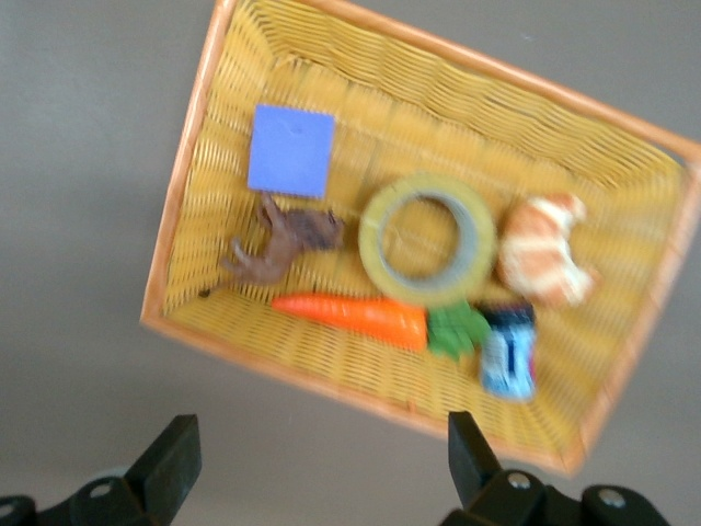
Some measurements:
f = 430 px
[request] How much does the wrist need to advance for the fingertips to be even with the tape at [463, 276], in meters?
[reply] approx. 0.197 meters
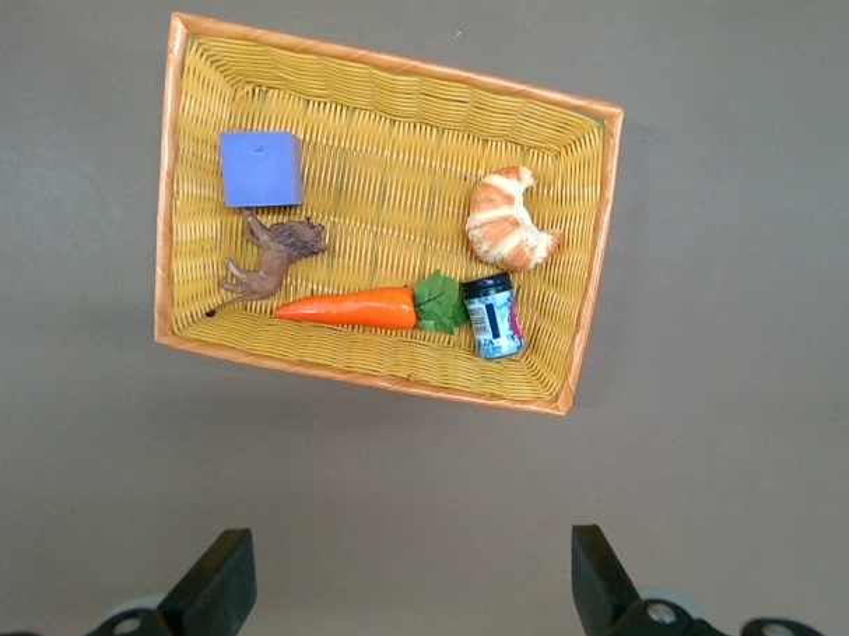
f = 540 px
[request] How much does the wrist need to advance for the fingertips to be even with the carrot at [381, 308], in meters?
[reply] approx. 0.362 meters
